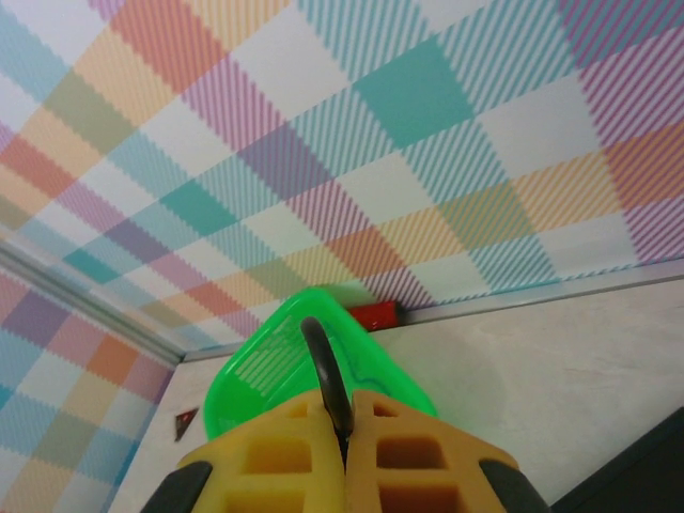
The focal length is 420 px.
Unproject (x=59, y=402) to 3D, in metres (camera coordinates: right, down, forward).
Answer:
(-0.551, 0.287, 0.826)

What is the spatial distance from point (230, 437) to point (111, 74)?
0.502 metres

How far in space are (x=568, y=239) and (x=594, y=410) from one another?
0.191 m

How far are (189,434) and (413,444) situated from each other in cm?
82.8

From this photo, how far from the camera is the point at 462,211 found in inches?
19.53

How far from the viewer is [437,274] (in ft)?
1.944

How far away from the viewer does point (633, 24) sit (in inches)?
12.50

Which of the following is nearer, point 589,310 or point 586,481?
point 586,481

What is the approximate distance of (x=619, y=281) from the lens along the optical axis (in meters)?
0.492

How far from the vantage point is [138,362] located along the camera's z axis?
0.970m

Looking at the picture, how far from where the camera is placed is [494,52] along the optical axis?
35.4cm

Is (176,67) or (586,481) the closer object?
(586,481)

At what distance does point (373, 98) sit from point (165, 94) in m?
0.232

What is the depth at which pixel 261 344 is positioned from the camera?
682 mm

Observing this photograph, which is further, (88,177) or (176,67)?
(88,177)

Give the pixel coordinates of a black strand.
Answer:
[321,363]

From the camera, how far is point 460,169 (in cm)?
45.2

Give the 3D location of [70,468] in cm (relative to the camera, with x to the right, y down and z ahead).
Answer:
(-52.2, 41.2, 81.3)
